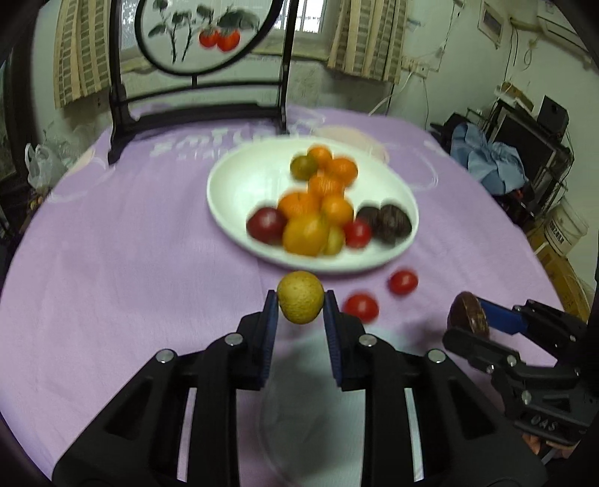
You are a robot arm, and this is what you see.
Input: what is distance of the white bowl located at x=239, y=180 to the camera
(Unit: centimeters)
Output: 28 cm
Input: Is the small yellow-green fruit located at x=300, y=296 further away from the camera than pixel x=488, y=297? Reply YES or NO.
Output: NO
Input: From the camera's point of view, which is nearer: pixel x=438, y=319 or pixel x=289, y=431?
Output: pixel x=289, y=431
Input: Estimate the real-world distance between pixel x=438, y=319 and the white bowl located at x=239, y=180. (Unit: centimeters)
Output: 28 cm
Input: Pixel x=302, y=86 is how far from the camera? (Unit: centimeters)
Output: 90 cm
